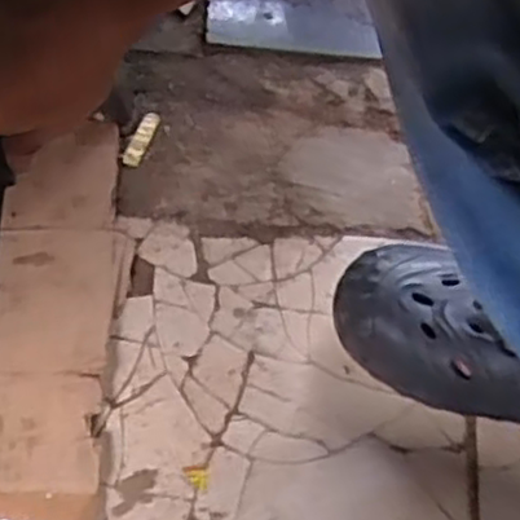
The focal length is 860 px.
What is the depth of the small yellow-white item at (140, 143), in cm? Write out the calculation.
Opposite edges: (154, 112), (126, 167)
Real span ≈ 5.8 cm
Apparent span = √((154 − 126)² + (167 − 112)²) = 62 px
Distance from the camera = focal length × real span ÷ apparent span = 860 × 5.8 ÷ 62 = 80.5 cm
